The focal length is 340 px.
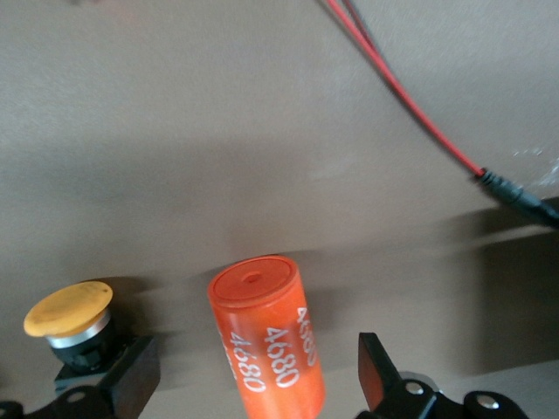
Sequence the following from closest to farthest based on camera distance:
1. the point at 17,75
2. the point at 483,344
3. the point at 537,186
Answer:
the point at 17,75 < the point at 537,186 < the point at 483,344

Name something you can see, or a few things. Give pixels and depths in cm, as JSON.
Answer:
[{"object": "orange cylinder", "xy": [266, 335], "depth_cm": 15.2}, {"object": "yellow button", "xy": [74, 319], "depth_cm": 16.0}]

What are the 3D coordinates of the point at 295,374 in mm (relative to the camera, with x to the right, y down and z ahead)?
(6, 79, 164)

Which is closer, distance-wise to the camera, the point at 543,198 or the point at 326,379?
the point at 543,198

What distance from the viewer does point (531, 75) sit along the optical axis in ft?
0.55

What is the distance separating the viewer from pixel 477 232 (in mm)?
192

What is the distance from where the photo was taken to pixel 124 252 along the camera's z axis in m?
0.18

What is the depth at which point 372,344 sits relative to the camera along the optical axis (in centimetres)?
13.8

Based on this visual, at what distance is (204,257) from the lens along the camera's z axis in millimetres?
187

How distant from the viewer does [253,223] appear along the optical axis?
0.18m

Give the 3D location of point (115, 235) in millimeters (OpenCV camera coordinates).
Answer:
(-89, 12, 179)

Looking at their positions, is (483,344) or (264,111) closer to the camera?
(264,111)

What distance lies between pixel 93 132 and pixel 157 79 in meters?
0.04

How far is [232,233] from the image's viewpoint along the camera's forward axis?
0.601 ft

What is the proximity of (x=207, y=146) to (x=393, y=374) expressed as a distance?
128 mm

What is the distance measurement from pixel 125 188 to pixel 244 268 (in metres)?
0.07

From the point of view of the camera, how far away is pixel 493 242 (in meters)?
0.19

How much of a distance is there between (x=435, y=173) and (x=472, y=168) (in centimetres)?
2.0
